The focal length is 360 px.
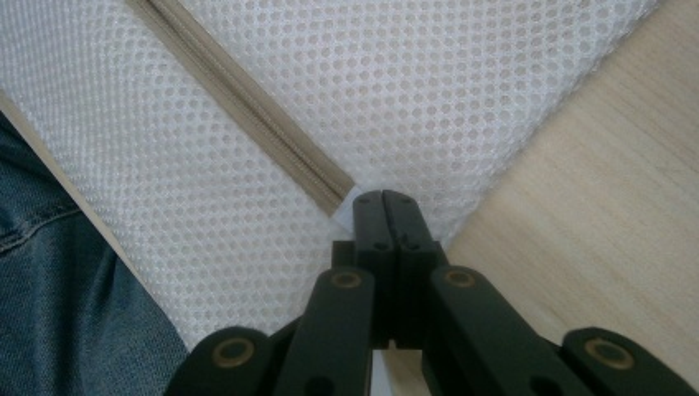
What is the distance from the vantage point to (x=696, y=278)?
9.5 cm

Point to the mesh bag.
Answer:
(452,81)

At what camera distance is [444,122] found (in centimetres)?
11.0

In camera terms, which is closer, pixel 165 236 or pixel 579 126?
pixel 579 126

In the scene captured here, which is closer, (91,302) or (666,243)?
(666,243)

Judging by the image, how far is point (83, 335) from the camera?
0.176 metres

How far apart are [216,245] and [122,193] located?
0.041m

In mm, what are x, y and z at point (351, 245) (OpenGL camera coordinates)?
(1, -11, -84)

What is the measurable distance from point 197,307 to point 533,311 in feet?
0.347

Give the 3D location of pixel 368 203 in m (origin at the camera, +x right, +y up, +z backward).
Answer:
(0.005, -0.002, -0.089)

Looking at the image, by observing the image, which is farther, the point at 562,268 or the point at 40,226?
the point at 40,226

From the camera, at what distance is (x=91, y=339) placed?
0.566 ft

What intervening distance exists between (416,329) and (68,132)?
0.144 m

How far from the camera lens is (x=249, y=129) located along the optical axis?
0.395ft

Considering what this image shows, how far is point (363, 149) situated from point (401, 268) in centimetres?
5.1

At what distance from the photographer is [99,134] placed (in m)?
0.131

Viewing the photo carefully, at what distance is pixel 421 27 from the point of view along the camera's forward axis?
11.2 centimetres

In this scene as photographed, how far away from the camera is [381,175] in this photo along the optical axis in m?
0.109
